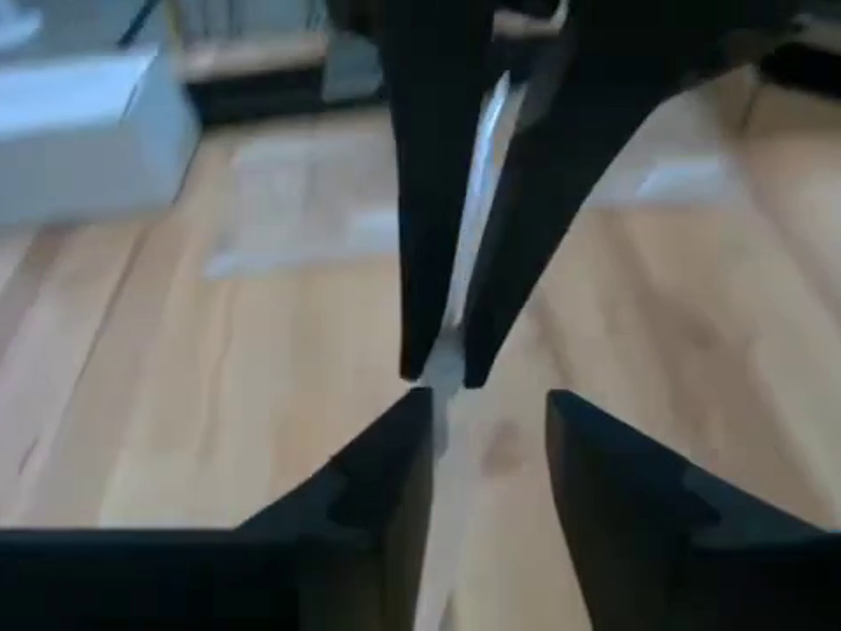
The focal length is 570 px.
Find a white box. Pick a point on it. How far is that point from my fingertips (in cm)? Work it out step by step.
Where the fingertips would meet: pixel (495, 420), depth ~ 11.0 cm
White box: pixel (58, 139), depth ~ 38.6 cm
Forward = object depth - fingertip depth = 38.6 - 11.0 = 27.6 cm
Right of the fingertips ~ -27.4 cm
Down from the fingertips ~ -14.4 cm
Straight-line distance = sqrt(forward**2 + right**2 + down**2) = sqrt(27.6**2 + (-27.4)**2 + (-14.4)**2) = 41.5 cm
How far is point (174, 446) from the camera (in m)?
0.303
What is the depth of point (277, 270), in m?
0.382
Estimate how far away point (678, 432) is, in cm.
28.0
